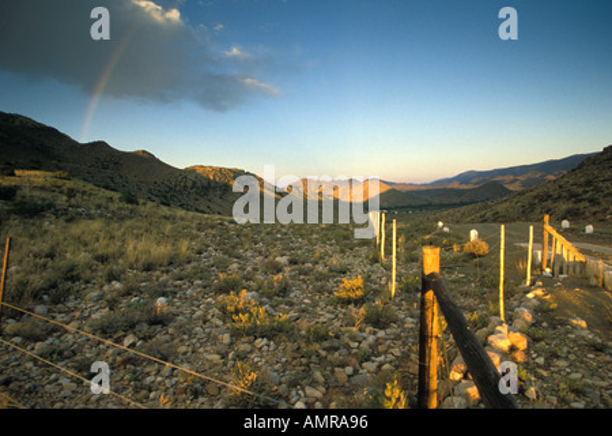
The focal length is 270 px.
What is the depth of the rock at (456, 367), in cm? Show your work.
Opposite edges: (460, 354), (454, 381)
Real size ≈ 38.0 cm
Size in the image = √((460 - 454)² + (381 - 354)²) = 28 px
Depth = focal length × real size / size in the image = 270 × 38.0 / 28 = 366.4 cm
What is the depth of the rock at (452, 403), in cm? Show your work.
Opposite edges: (440, 404), (468, 404)
Real size ≈ 33.0 cm
Size in the image = 468 - 440 = 28 px
Depth = focal length × real size / size in the image = 270 × 33.0 / 28 = 318.2 cm
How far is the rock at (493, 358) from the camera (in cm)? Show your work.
Opposite edges: (487, 350), (498, 370)
Real size ≈ 32.3 cm
Size in the image = √((498 - 487)² + (370 - 350)²) = 23 px
Depth = focal length × real size / size in the image = 270 × 32.3 / 23 = 379.2 cm
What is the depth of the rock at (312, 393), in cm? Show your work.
Opposite edges: (304, 391), (322, 394)
Real size ≈ 24.8 cm
Size in the image = √((322 - 304)² + (394 - 391)²) = 18 px
Depth = focal length × real size / size in the image = 270 × 24.8 / 18 = 372.0 cm
